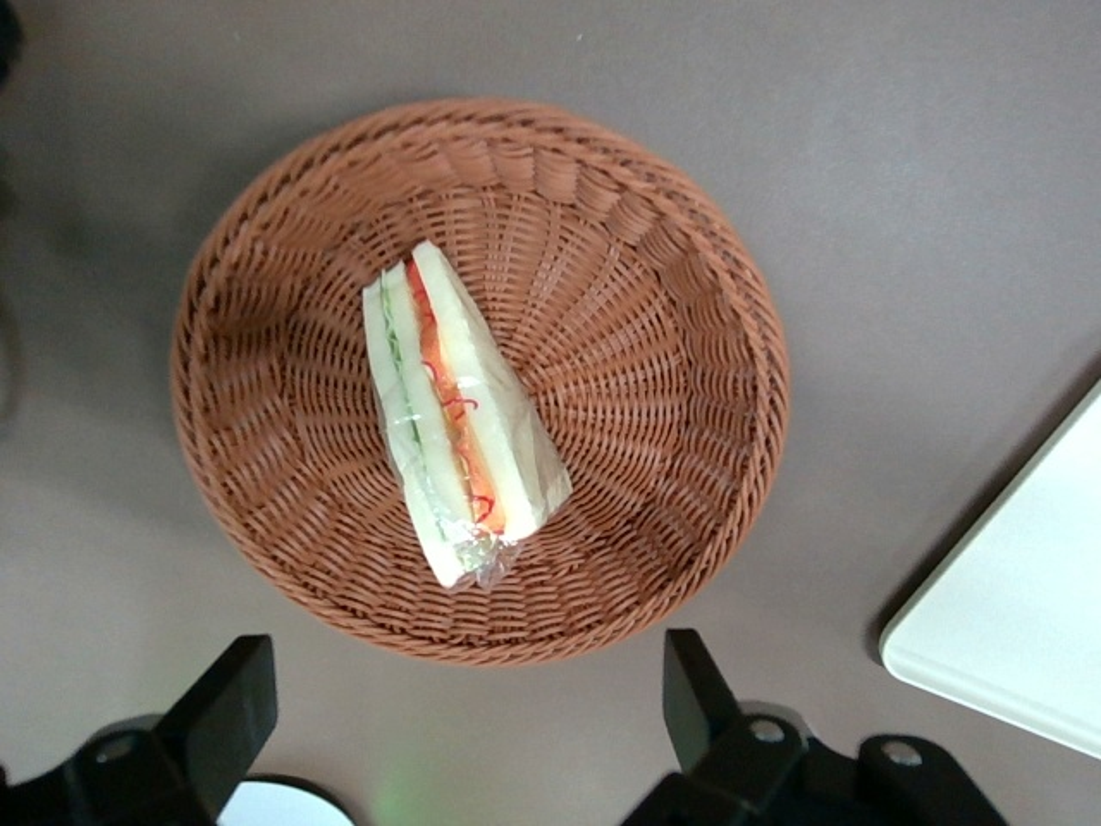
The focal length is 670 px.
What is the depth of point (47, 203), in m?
0.325
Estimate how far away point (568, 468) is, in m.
0.370
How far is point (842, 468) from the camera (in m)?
0.396
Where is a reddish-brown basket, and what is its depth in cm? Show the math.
Position in the image: (616, 288)
Opposite edges: (174, 381), (787, 381)
Size in the image = 787 - 174 = 613 px
Actual size ≈ 28.5 cm
Distance = focal length × actual size / size in the image = 670 × 28.5 / 613 = 31.2 cm
